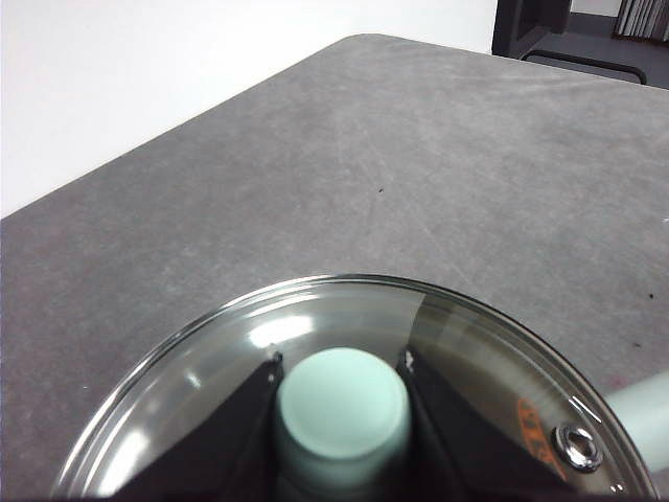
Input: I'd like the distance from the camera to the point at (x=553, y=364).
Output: 6 in.
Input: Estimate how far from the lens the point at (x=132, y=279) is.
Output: 16 in.
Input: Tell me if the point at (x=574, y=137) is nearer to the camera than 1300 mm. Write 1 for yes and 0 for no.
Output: 1
